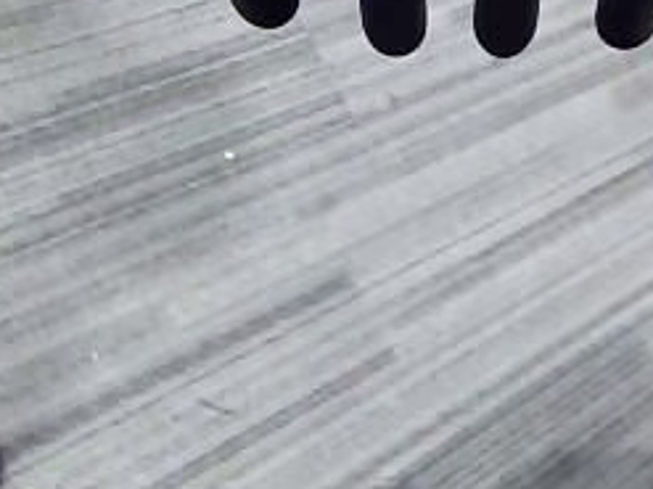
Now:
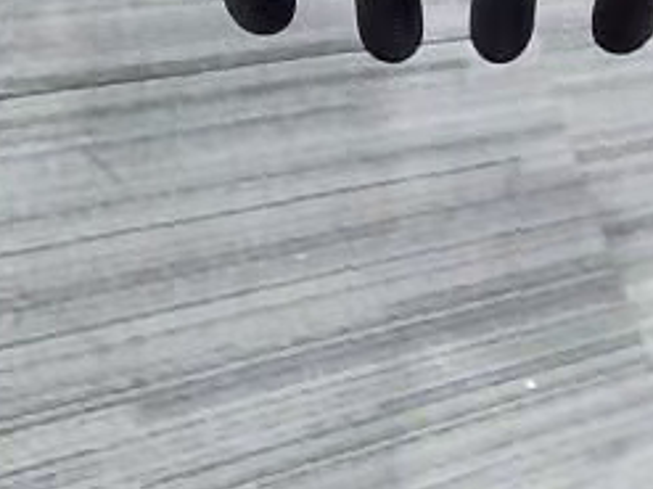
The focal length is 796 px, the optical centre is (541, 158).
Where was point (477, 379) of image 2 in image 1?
[168, 159]
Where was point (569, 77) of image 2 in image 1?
out of view
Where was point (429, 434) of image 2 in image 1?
[122, 217]
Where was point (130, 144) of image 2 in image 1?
out of view
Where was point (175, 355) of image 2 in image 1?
out of view
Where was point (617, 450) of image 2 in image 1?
[328, 206]
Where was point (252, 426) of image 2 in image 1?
out of view
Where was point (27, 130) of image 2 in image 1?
out of view
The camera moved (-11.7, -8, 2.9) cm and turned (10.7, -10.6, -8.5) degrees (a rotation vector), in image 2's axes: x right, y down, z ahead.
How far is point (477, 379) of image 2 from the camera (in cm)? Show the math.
In image 1: (168, 159)
Lens distortion: small
Without the rotation = (168, 159) rotated by (-10.7, 10.6, 8.5) degrees = (325, 262)
Parallax in x = 325 − 477 = -152 px
Pixels from centre = 325 − 541 = -216 px
Depth = (focal length × move right − pixels from centre × move ahead) ÷ parallax = (796 × (-11.7) − (-216) × 2.9) ÷ (-152) = (-9313.2 − (-626.4)) ÷ (-152) = -8686.8 ÷ (-152) = 57.1 cm
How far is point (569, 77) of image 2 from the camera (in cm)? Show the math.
In image 1: out of view, so can't triangulate
Estimated depth ≈ 69.1 cm
